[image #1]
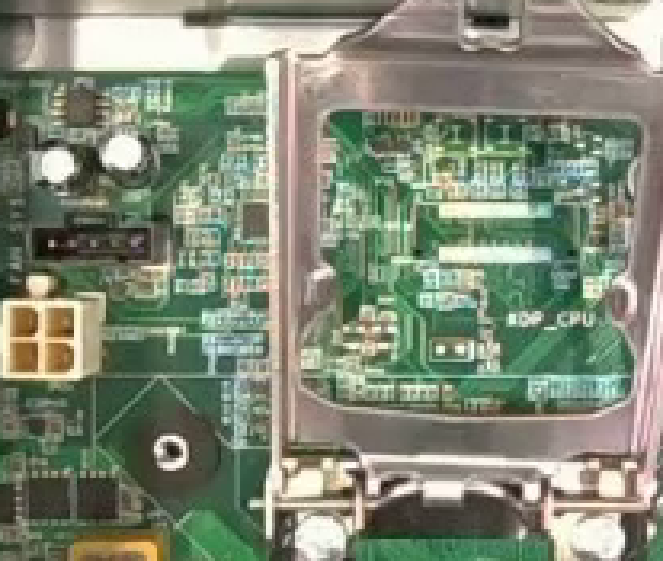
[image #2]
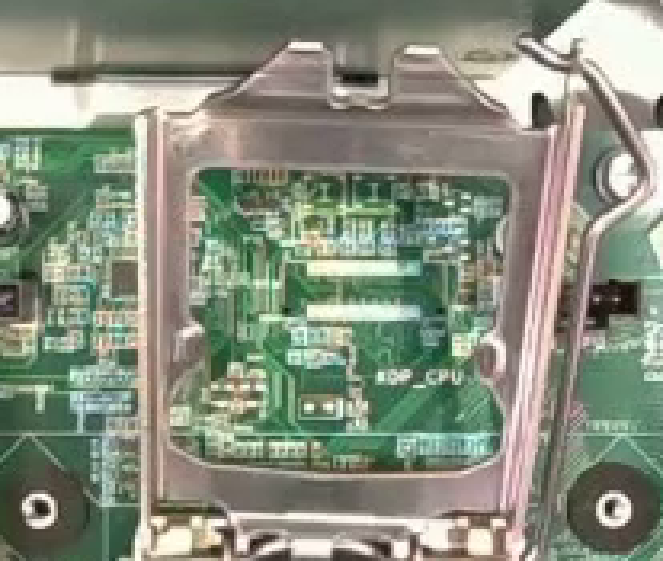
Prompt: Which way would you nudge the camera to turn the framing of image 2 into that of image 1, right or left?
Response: left

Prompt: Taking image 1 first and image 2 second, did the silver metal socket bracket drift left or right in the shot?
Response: left

